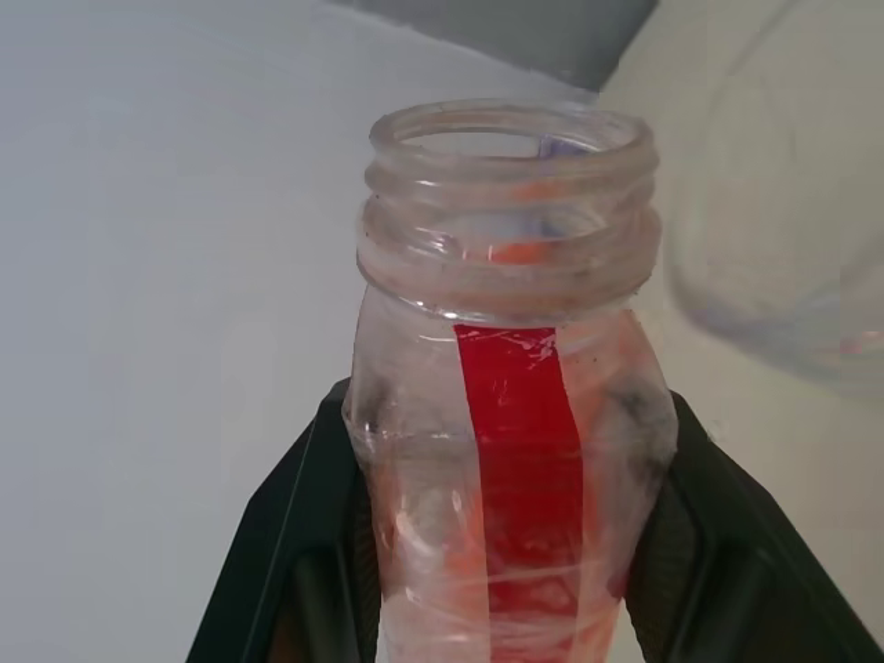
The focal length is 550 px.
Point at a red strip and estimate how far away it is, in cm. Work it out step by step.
Position in the image: (520, 408)
Edges: (482, 496), (582, 485)
Apparent span = √((582 - 482)² + (496 - 485)²) = 101 px
Actual span ≈ 1.2 cm
Distance = focal length × actual span / apparent span = 550 × 1.2 / 101 = 6.5 cm
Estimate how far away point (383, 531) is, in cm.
7.1
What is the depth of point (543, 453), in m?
0.062
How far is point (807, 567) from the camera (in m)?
0.061
